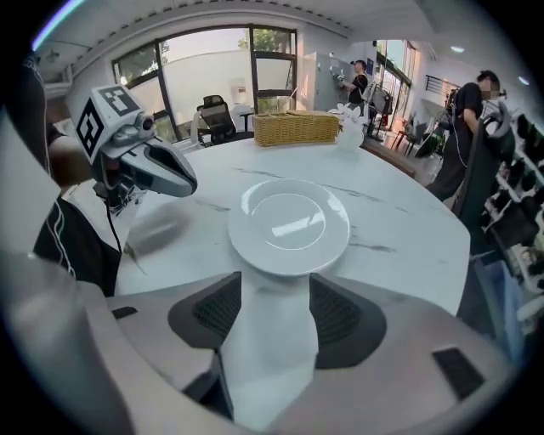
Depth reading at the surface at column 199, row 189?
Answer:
9.7 inches
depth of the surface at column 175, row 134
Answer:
74.9 inches
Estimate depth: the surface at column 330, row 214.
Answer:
7.2 inches
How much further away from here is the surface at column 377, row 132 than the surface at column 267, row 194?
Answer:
88.8 inches
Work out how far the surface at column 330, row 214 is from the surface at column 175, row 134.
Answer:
120.2 inches
